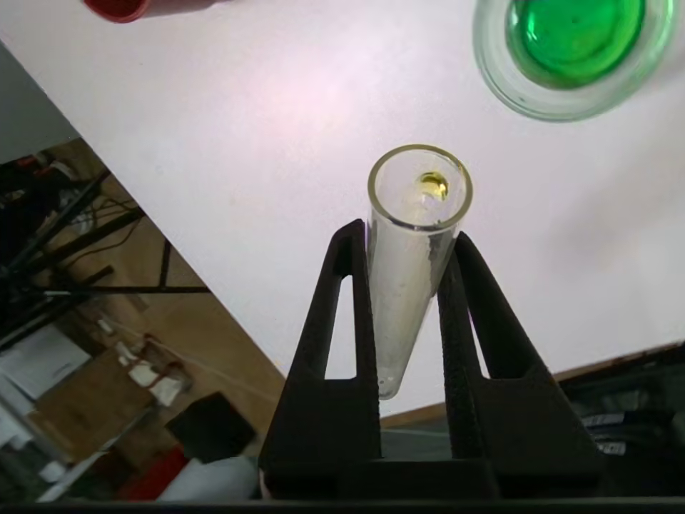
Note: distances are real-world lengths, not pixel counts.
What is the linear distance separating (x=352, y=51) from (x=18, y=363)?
2667 mm

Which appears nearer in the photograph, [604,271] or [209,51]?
[604,271]

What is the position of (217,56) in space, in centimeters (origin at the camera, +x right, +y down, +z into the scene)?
(-9.8, -15.8, 36.5)

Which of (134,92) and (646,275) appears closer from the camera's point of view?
(646,275)

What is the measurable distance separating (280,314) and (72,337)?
2580mm

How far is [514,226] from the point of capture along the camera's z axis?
0.31 metres

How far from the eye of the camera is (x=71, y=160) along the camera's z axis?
1.87m

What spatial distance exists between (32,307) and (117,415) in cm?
72.1

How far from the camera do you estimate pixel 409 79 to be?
11.86 inches

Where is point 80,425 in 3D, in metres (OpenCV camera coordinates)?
(-1.189, 0.767, 2.136)

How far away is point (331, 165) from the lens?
36.4 cm

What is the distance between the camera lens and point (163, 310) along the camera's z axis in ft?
7.18

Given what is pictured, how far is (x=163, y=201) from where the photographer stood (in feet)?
1.59

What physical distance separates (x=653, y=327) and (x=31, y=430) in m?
2.67

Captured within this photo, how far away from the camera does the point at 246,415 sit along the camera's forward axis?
2297 millimetres

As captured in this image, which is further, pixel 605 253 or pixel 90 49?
pixel 90 49

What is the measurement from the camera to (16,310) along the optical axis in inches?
93.13
